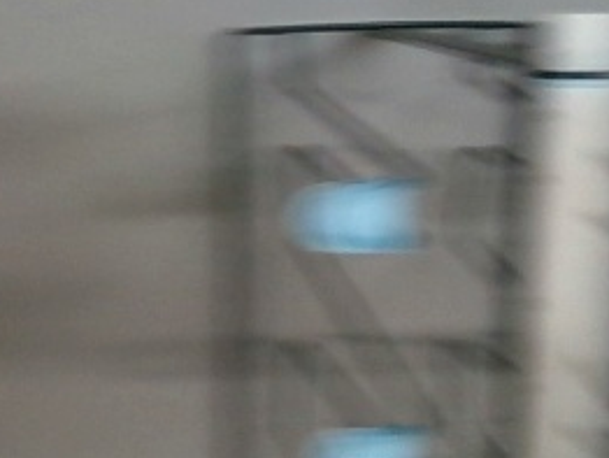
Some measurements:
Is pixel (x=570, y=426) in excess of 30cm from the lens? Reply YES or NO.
YES
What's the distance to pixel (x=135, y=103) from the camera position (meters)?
0.378m
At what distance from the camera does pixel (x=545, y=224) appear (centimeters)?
42.9cm
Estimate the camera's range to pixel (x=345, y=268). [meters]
0.416m
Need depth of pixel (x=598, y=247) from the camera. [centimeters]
43.8cm
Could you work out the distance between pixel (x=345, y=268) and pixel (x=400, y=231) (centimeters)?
3.0cm
